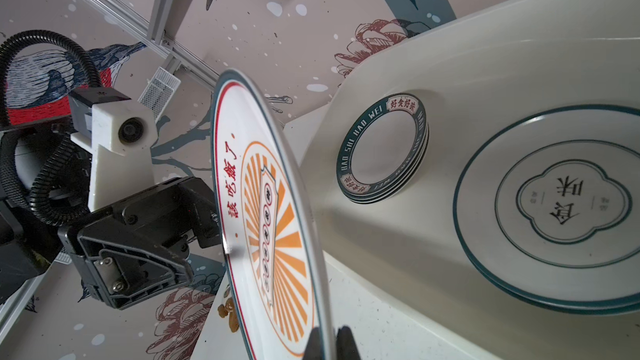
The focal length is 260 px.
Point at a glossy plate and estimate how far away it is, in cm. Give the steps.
Location: (579, 208)
Edges: (580, 106), (580, 312)
Size in the image = 312 - 106 = 206 px
Physical size ~ 18.0 cm
Distance = focal length * physical size / size in the image = 260 * 18.0 / 206 = 22.7 cm
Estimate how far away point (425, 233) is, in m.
0.34
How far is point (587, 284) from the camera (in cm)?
21.0
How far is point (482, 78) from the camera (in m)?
0.37
